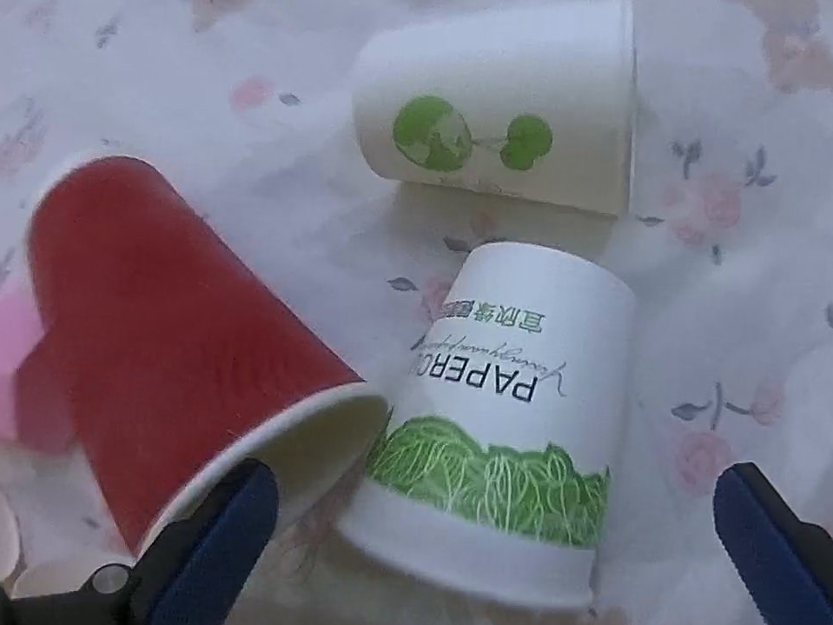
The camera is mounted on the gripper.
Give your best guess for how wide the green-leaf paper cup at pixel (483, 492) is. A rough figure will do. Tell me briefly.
That'd be about 5 cm.

